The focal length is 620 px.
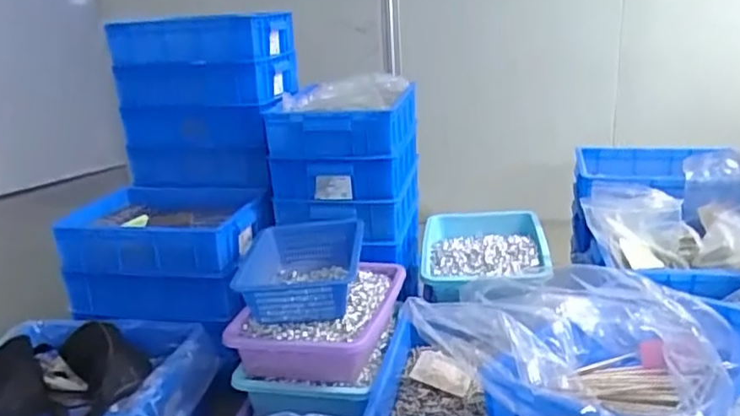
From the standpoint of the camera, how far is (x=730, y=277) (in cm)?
117.4

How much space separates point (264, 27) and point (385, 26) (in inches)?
30.91

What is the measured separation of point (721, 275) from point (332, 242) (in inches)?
30.72

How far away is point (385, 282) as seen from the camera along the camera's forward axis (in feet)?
4.277

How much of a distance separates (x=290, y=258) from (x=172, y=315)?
0.288 meters

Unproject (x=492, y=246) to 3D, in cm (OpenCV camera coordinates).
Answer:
(29.2, 9.3, 148.6)

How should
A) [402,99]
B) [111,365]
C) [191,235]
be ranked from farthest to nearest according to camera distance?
[402,99] > [191,235] > [111,365]

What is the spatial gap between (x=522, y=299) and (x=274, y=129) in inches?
26.54

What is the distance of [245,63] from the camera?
153.0 cm

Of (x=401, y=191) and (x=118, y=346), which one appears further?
(x=401, y=191)

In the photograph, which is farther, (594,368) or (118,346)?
(118,346)

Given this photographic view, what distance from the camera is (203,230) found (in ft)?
4.378

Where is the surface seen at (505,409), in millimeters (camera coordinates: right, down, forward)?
(186, 277, 854)

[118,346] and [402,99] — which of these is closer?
[118,346]

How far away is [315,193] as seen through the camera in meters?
1.450

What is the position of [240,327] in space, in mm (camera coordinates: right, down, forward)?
(-255, 235, 1216)

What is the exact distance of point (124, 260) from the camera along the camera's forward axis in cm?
139.8

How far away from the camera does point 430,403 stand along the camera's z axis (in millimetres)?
1171

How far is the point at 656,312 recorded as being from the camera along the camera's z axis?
101.2cm

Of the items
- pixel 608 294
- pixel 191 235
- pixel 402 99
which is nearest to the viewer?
pixel 608 294

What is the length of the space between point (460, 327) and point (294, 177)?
0.593 metres

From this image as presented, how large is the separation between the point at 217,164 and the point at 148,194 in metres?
0.223

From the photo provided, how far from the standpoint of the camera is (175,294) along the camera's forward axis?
53.77 inches
